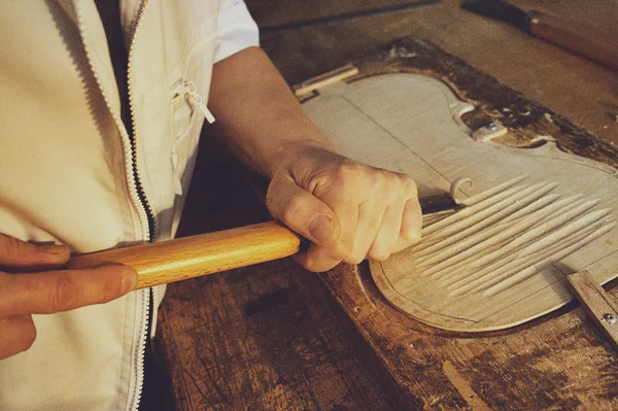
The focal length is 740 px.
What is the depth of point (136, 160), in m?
0.588
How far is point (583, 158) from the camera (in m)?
0.719
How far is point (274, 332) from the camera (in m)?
0.664
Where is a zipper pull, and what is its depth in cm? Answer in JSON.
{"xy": [199, 102], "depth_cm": 65.1}
